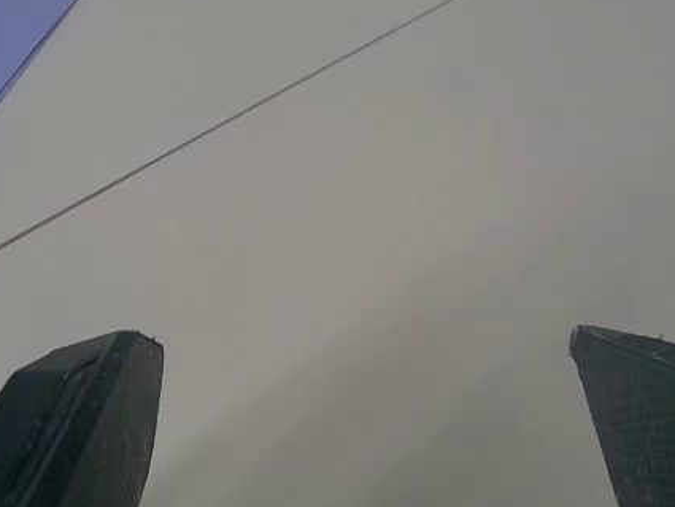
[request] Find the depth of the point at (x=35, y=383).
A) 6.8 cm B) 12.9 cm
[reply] A)
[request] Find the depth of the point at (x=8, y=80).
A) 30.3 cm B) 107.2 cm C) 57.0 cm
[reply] A)
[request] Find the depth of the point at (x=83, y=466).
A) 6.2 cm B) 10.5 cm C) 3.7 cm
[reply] A)
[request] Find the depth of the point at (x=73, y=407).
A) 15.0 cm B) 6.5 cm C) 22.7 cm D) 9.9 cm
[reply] B)
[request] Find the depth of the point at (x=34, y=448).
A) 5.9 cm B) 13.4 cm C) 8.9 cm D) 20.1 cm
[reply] A)
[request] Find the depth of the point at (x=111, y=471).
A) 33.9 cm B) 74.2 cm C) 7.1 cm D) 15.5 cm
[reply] C)
